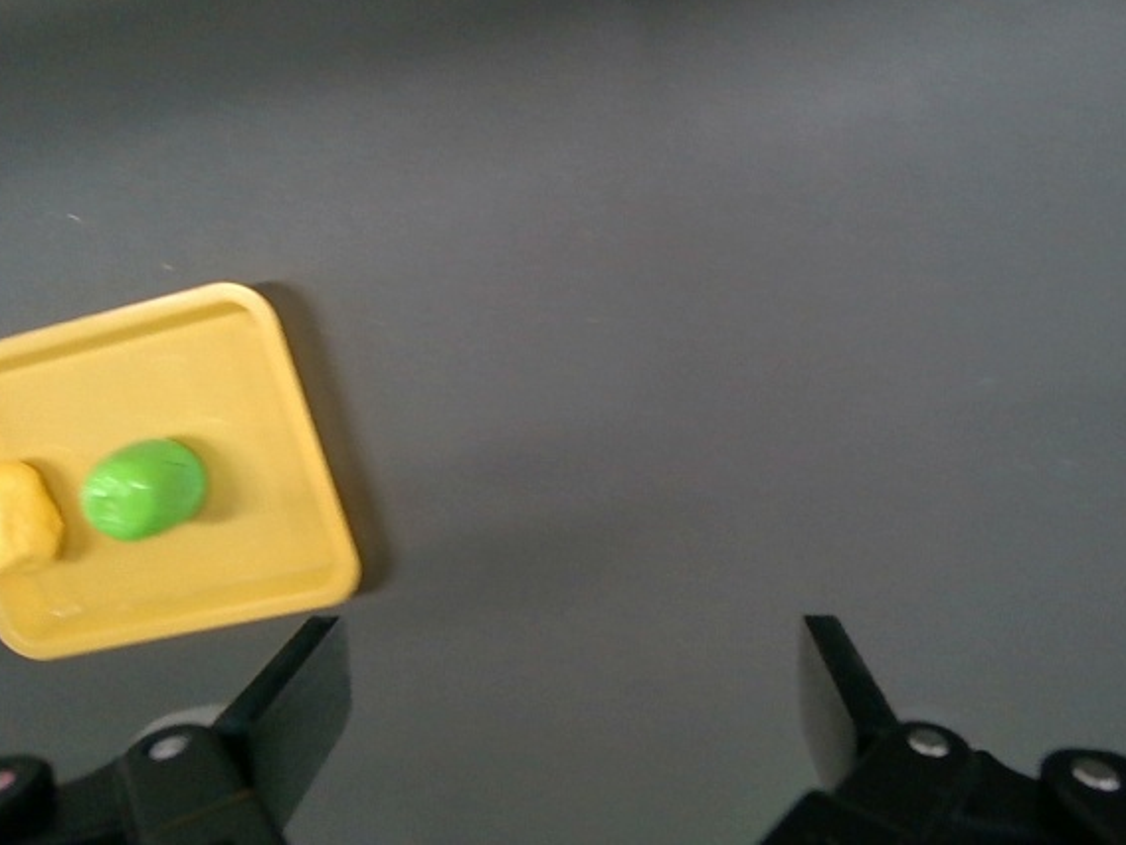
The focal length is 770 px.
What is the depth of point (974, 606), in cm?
59.2
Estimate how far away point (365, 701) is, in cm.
65.1
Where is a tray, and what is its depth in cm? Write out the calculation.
Position in the image: (192, 369)
Endpoints: (98, 315), (181, 631)
Apparent size = sqrt((181 - 98)^2 + (631 - 315)^2) = 327 px
True size ≈ 26.5 cm
Depth = focal length * true size / apparent size = 770 * 26.5 / 327 = 62.4 cm
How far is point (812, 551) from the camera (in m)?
0.592
